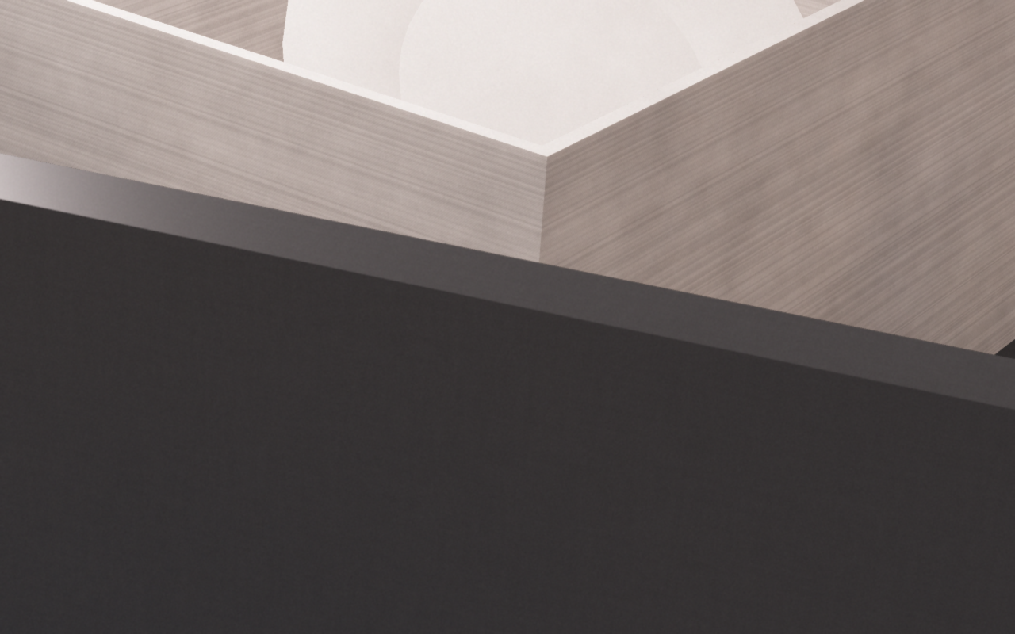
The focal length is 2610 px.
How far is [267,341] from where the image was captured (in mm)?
498

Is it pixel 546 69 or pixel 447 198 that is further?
pixel 546 69

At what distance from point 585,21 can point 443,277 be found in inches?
25.47

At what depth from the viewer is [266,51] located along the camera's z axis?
134.0cm

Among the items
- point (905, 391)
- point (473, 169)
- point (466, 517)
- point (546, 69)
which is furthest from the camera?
point (546, 69)

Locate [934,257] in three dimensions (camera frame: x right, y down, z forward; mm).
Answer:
(183, -26, 1118)

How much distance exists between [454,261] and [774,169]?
482 mm

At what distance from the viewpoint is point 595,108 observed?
1.103m

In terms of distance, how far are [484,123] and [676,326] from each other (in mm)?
618

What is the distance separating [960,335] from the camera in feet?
3.847

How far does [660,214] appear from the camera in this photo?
89.6 cm

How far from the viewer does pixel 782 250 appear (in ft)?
3.240

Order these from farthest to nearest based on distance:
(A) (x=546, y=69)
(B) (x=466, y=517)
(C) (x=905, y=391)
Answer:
(A) (x=546, y=69) → (B) (x=466, y=517) → (C) (x=905, y=391)

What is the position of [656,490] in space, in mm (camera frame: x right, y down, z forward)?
(28, 32, 482)

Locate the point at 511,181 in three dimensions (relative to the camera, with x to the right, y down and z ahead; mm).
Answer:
(1, -43, 833)

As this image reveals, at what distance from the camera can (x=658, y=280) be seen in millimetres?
910

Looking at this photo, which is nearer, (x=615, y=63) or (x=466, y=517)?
(x=466, y=517)

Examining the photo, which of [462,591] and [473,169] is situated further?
[473,169]

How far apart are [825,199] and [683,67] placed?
14.2 centimetres

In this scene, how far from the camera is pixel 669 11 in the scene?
44.64 inches

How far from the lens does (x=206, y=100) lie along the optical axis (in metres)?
0.899

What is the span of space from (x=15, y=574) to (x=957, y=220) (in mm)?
663

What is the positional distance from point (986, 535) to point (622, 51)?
0.674 m
